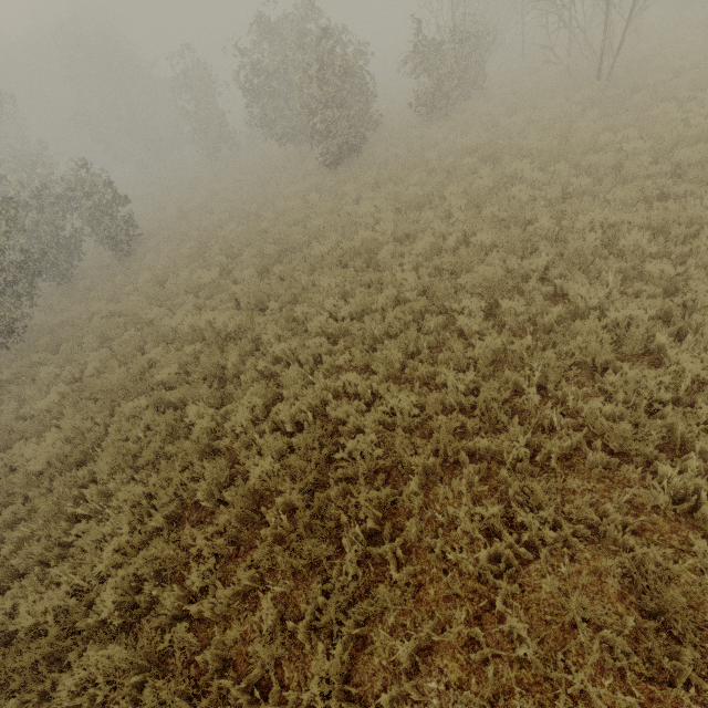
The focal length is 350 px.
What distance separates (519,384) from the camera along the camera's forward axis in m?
5.27

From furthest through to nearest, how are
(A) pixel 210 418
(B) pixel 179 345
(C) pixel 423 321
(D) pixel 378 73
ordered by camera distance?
(D) pixel 378 73 > (B) pixel 179 345 > (C) pixel 423 321 > (A) pixel 210 418

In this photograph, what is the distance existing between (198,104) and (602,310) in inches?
1321

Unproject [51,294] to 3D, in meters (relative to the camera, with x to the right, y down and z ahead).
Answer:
(-14.56, -2.85, 17.03)

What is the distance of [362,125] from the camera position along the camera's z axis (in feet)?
56.6

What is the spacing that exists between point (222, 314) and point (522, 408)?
23.8 feet

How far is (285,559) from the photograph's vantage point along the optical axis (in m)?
4.32

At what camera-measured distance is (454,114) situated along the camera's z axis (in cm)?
1591

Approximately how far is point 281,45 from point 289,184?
9.06 meters

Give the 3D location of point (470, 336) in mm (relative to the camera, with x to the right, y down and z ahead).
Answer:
(2036, -299, 6176)

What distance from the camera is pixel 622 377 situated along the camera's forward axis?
475 centimetres

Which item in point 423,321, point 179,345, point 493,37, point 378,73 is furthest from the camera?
point 378,73

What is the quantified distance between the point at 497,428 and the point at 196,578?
14.5 feet

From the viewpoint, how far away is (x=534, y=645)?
313 centimetres

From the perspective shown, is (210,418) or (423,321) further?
(423,321)

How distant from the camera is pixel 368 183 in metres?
13.0

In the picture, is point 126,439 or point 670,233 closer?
point 670,233

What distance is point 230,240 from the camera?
13.7 metres

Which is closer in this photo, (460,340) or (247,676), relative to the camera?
(247,676)

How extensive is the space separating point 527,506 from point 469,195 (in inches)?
326

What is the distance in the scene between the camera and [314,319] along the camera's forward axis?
7602 mm

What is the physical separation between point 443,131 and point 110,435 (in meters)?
16.6
